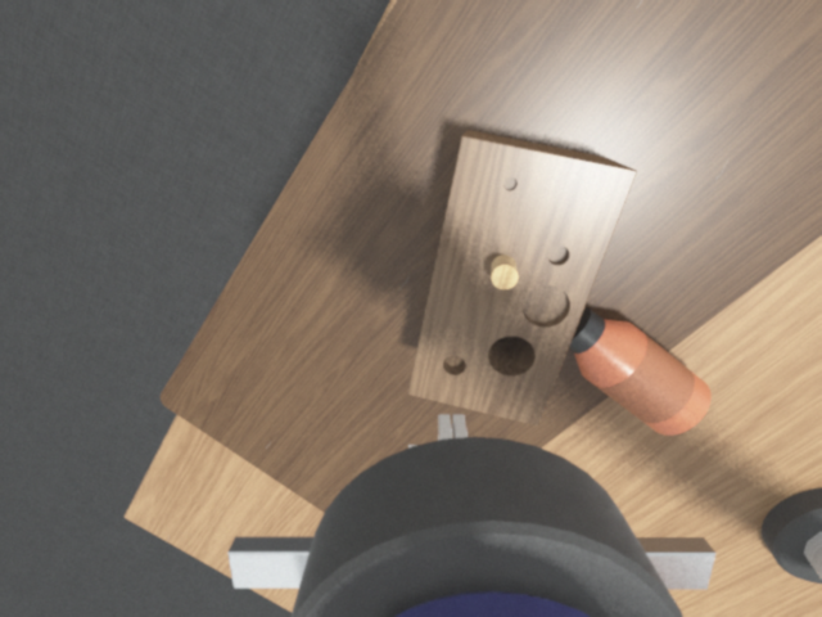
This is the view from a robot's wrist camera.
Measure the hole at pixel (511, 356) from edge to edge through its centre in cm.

2.9

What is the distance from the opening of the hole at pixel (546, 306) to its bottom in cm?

0.7

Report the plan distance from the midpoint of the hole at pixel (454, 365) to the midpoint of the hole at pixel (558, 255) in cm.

9.4

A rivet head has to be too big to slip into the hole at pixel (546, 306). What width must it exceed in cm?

2.7

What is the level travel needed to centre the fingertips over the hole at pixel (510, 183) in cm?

8.2

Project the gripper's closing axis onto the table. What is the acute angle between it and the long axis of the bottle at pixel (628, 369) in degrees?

37

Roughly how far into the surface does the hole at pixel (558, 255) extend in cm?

0.6

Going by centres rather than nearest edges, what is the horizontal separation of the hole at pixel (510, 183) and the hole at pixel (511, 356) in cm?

10.4

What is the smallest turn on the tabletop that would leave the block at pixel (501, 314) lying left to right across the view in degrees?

80

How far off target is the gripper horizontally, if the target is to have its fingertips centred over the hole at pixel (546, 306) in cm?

4.8

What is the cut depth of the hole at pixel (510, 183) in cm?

0.3

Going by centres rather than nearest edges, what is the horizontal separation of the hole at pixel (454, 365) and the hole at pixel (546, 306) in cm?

6.8

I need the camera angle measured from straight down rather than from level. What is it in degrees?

26

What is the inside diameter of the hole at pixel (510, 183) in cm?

0.7

